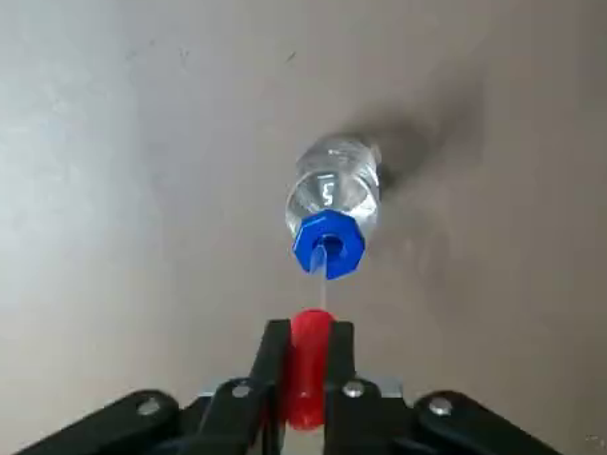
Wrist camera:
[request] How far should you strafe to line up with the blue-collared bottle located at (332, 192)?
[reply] 0.4 cm to the right
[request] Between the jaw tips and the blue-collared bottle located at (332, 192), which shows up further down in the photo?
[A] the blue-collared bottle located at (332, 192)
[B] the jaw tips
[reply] B
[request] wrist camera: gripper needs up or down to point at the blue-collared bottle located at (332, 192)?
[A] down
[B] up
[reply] B
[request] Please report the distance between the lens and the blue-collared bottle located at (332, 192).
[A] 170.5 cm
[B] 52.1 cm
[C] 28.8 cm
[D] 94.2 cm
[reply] C
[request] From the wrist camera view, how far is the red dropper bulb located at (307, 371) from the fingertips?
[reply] 2.4 cm
